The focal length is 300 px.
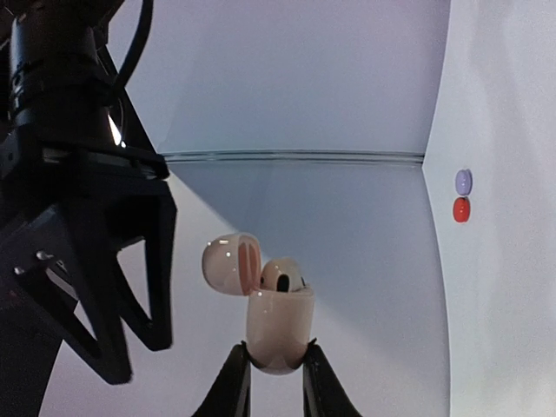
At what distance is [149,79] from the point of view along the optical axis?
2.650 feet

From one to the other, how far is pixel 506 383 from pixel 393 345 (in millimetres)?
279

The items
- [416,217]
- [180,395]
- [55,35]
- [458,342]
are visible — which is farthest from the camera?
[416,217]

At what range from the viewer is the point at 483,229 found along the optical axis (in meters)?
0.413

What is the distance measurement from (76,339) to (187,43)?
31.49 inches

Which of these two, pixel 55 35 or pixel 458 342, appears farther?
pixel 458 342

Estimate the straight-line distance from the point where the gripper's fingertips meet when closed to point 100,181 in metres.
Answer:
0.089

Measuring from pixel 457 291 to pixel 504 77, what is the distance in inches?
15.95

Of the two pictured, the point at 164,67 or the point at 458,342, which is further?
the point at 164,67

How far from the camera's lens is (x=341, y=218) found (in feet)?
2.522

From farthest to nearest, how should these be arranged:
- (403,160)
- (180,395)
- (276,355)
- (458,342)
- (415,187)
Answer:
(403,160) → (415,187) → (180,395) → (458,342) → (276,355)

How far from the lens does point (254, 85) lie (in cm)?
78.4

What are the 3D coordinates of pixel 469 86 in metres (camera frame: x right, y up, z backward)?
(0.363, 0.223, -0.444)

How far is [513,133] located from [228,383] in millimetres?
446

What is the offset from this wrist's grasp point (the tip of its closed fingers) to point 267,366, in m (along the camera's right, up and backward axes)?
(-0.003, 0.003, 0.011)

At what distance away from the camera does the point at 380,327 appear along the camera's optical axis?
56.1cm

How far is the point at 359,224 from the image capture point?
2.453 feet

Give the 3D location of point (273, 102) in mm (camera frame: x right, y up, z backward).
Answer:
(-8, 296, -817)

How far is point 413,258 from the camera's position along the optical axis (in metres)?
0.654

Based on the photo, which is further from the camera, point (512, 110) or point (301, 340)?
point (512, 110)

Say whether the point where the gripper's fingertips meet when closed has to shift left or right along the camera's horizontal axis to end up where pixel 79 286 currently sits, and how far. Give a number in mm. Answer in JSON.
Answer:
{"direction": "left", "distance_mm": 70}

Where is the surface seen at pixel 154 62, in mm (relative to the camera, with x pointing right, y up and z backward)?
(-360, 423, -758)

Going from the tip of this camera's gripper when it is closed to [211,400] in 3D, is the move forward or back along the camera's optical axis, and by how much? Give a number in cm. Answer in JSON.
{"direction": "back", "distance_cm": 3.1}

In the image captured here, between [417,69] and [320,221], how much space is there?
47.9cm

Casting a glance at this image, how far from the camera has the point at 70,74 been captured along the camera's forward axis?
4.17 inches

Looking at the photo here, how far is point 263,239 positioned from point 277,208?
0.107 meters

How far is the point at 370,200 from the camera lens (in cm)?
79.6
